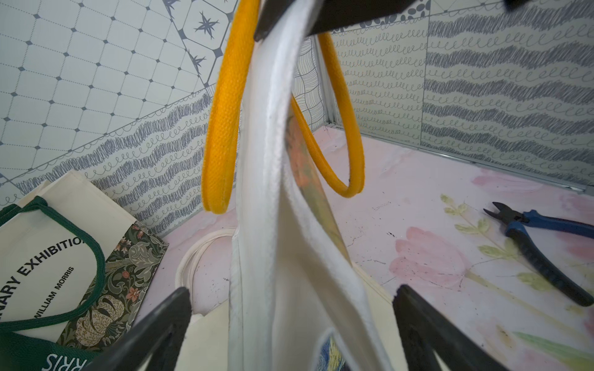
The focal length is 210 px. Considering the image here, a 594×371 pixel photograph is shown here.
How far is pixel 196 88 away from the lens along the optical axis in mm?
528

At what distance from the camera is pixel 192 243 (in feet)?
1.683

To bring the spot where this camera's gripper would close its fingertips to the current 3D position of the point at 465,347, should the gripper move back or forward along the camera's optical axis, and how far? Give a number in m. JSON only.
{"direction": "back", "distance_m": 0.034}

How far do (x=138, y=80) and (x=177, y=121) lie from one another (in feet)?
0.350

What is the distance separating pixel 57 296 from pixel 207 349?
248 millimetres

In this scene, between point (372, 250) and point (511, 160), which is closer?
point (372, 250)

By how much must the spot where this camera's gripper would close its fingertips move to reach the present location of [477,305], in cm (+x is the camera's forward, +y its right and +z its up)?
(18.0, 24.3, -10.4)

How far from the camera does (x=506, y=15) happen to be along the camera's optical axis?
35.7cm

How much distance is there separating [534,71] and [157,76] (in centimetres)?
74.3

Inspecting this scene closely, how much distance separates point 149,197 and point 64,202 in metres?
0.179

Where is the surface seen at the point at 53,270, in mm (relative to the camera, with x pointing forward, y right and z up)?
(331, -382, -135)

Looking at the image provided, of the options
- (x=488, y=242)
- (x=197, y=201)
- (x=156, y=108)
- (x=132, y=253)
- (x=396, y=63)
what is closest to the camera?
(x=488, y=242)

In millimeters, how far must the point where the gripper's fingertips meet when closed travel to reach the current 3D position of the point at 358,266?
293

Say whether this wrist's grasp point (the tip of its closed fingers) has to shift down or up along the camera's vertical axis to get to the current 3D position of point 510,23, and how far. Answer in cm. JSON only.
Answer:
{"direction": "up", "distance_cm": 30.3}

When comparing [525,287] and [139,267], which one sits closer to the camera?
[525,287]

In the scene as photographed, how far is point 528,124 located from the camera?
0.411 metres

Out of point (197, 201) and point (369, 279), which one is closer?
point (369, 279)

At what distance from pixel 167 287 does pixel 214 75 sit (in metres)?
0.481

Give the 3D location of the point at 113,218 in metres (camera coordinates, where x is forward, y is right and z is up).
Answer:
(0.435, -0.375, -0.074)

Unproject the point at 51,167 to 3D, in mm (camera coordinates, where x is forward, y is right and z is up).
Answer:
(421, -487, 23)

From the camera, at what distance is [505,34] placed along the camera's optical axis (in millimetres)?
370

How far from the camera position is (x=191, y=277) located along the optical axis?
0.429 m

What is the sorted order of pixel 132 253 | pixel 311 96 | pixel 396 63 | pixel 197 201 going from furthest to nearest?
pixel 311 96 → pixel 197 201 → pixel 396 63 → pixel 132 253

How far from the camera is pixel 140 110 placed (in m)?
0.476

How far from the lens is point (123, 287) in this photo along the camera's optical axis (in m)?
0.416

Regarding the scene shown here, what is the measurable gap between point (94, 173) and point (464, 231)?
74.3 cm

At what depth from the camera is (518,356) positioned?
23.3 cm
